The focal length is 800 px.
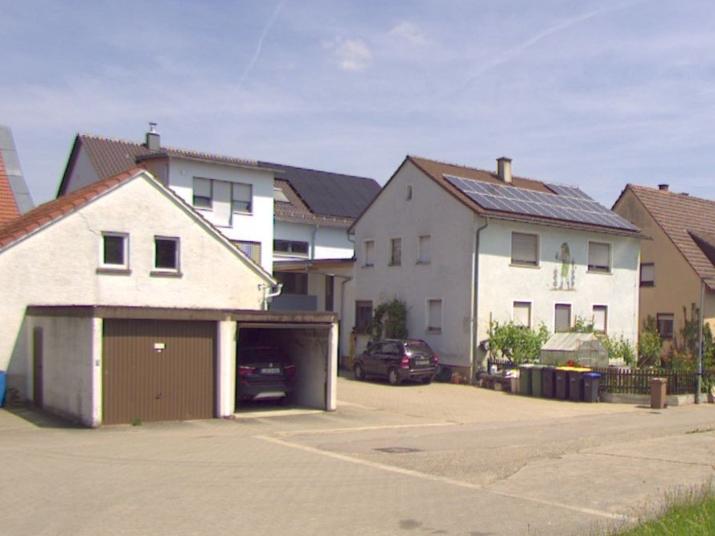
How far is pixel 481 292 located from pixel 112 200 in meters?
14.2

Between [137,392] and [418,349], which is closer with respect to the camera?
[137,392]

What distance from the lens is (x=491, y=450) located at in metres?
14.5

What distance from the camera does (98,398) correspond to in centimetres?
1758

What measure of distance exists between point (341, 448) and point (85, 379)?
252 inches

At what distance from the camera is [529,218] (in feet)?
106

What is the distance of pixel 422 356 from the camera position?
1200 inches

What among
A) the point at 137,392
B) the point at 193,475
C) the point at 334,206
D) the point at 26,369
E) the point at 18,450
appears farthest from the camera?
the point at 334,206

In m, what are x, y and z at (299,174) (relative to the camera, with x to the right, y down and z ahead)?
(-3.02, -4.86, 45.33)

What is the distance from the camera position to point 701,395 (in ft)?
81.9

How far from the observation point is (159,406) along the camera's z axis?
60.5 ft

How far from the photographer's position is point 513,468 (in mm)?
12155

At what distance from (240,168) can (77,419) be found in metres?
22.1

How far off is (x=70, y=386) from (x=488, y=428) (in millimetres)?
9532

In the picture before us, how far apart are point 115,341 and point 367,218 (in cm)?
2094

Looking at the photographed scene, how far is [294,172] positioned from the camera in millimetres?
45335

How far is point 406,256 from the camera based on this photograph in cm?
3497

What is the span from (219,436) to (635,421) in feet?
34.0

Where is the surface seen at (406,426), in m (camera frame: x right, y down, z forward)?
(1.17, 3.58, 18.58)

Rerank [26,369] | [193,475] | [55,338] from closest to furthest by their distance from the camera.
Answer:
[193,475]
[55,338]
[26,369]

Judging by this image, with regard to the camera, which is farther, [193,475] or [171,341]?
[171,341]

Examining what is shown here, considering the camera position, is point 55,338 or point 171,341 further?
point 55,338

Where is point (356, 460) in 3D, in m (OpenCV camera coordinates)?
(0.00, 3.10, 13.23)
